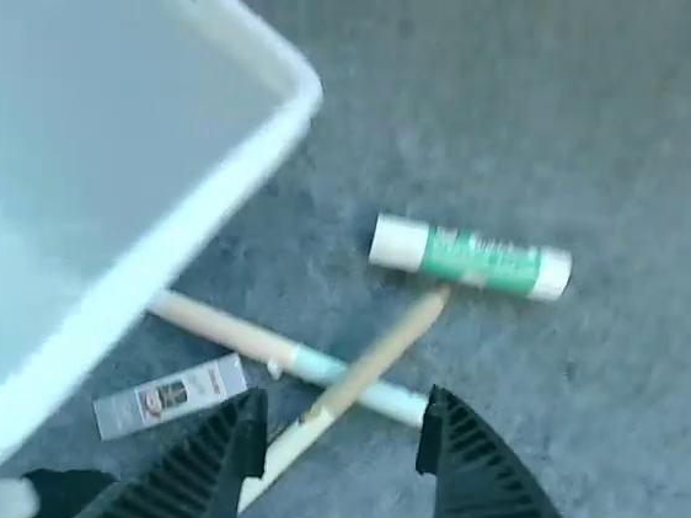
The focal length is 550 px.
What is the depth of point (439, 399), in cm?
11.8
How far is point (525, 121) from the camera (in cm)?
26.0
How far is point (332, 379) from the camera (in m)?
0.229
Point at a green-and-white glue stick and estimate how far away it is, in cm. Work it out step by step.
Position in the image: (405, 245)
Edges: (373, 239), (568, 278)
Span in pixels = √((568 − 373)² + (278 − 239)²) = 199 px
Actual span ≈ 8.2 cm
Distance from the camera = focal length × actual span / span in pixels = 550 × 8.2 / 199 = 22.7 cm
